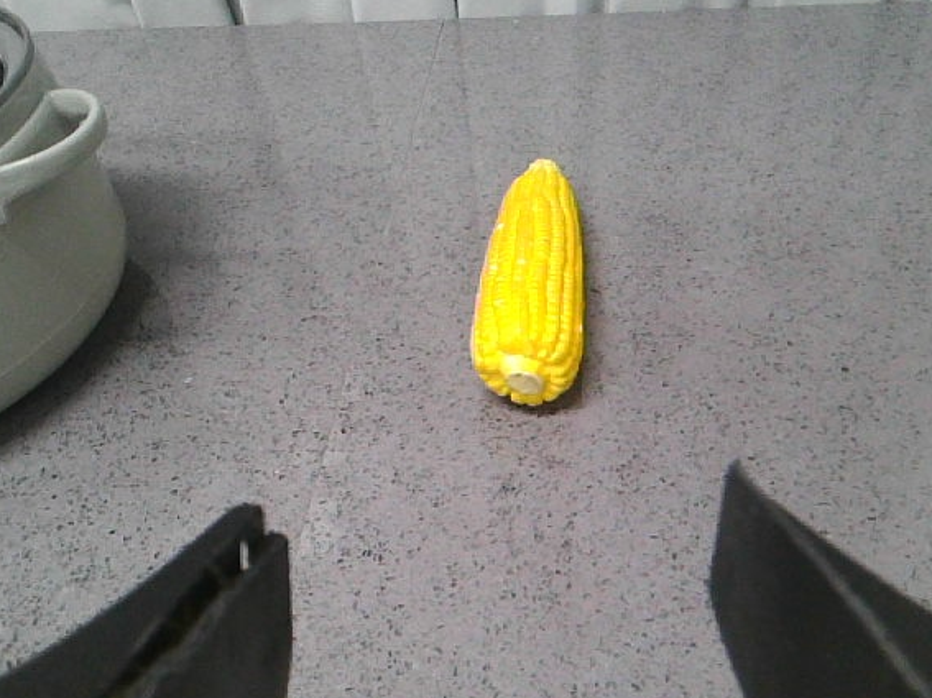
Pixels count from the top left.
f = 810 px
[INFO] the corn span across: 5.1 cm
